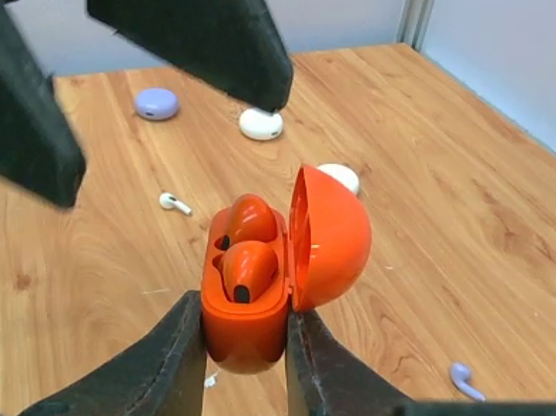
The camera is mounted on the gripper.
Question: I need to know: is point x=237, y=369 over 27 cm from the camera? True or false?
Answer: false

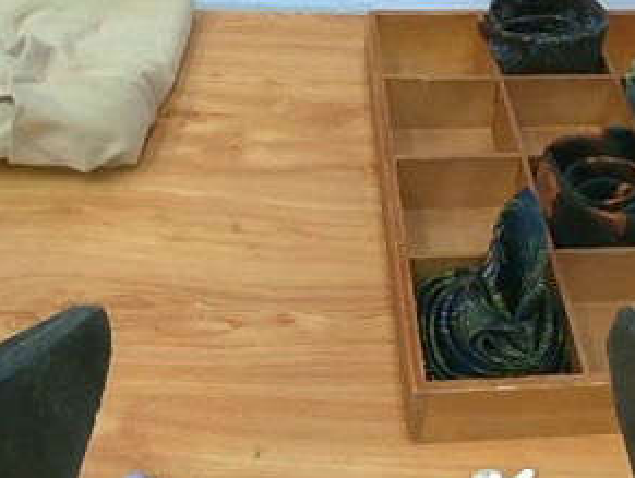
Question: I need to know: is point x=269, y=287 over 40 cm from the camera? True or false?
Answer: true

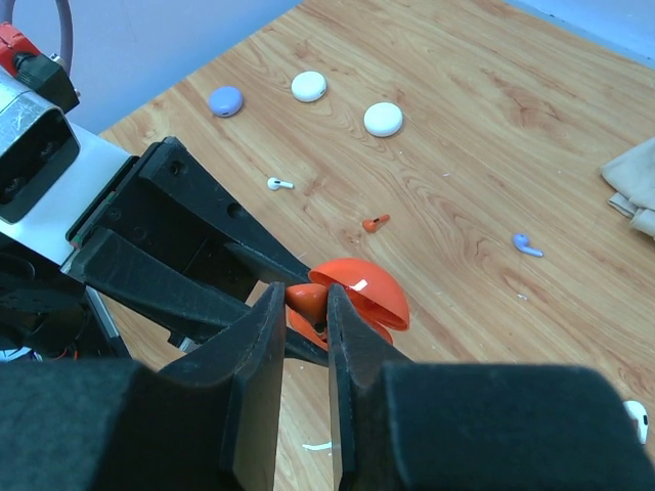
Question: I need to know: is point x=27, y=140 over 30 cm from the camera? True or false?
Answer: false

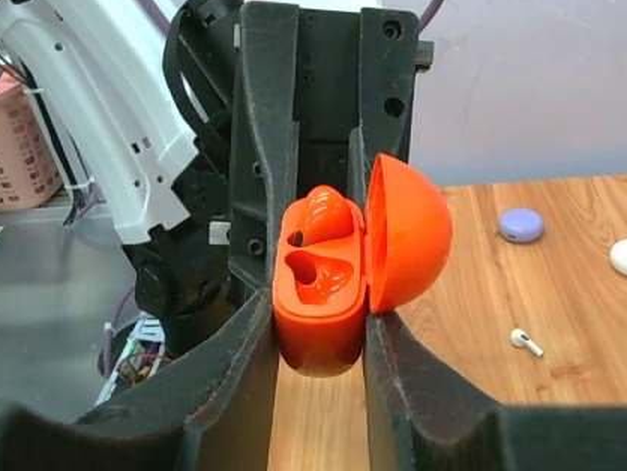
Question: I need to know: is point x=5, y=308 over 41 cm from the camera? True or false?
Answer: true

